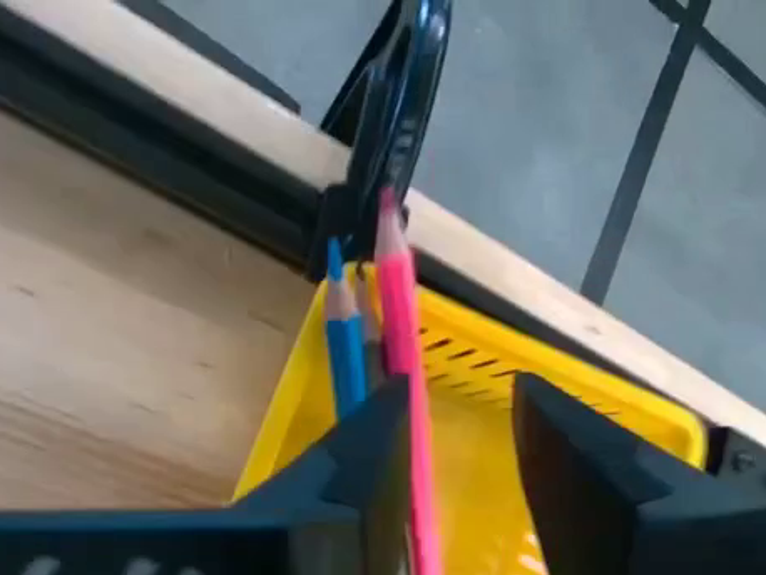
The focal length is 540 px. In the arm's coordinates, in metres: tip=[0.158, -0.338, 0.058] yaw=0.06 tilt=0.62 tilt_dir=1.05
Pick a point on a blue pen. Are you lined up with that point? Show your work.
Blue pen: pixel (345, 341)
Spot straight below the gripper: (370, 388)
Error right in the image ≈ -0.022 m
Error up in the image ≈ 0.010 m
Image right, in the arm's axes = (cos(yaw), sin(yaw)) = (cos(0.06), sin(0.06)) = (0.998, 0.060)
Image up, in the arm's axes = (-sin(yaw), cos(yaw)) = (-0.060, 0.998)
Move = error right · image right + error up · image up = -0.022 · (0.998, 0.060) + 0.010 · (-0.060, 0.998) = (-0.023, 0.009) m
New position = tip + move = (0.158, -0.338) + (-0.023, 0.009) = (0.135, -0.329) m
Length of the move = √((-0.023)² + 0.009²) = 0.025 m
Lined up (within 0.02 m)? 0.025 ≥ 0.02, so no
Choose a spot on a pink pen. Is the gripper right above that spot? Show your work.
Pink pen: pixel (403, 358)
Spot straight below the gripper: (370, 388)
Error right in the image ≈ -0.010 m (measured parallel to the ground, though from here the point appears right of the landing spot)
Error up in the image ≈ 0.008 m
Image right, in the arm's axes = (cos(yaw), sin(yaw)) = (cos(0.06), sin(0.06)) = (0.998, 0.060)
Image up, in the arm's axes = (-sin(yaw), cos(yaw)) = (-0.060, 0.998)
Move = error right · image right + error up · image up = -0.010 · (0.998, 0.060) + 0.008 · (-0.060, 0.998) = (-0.010, 0.007) m
New position = tip + move = (0.158, -0.338) + (-0.010, 0.007) = (0.148, -0.331) m
Length of the move = √((-0.010)² + 0.007²) = 0.012 m
Lined up (within 0.02 m)? 0.012 < 0.02, so yes
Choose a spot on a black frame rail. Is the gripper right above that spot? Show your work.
Black frame rail: pixel (109, 159)
Spot straight below the gripper: (370, 388)
Error right in the image ≈ -0.078 m
Error up in the image ≈ 0.063 m
Image right, in the arm's axes = (cos(yaw), sin(yaw)) = (cos(0.06), sin(0.06)) = (0.998, 0.060)
Image up, in the arm's axes = (-sin(yaw), cos(yaw)) = (-0.060, 0.998)
Move = error right · image right + error up · image up = -0.078 · (0.998, 0.060) + 0.063 · (-0.060, 0.998) = (-0.082, 0.058) m
New position = tip + move = (0.158, -0.338) + (-0.082, 0.058) = (0.076, -0.280) m
Length of the move = √((-0.082)² + 0.058²) = 0.100 m
Lined up (within 0.02 m)? 0.100 ≥ 0.02, so no
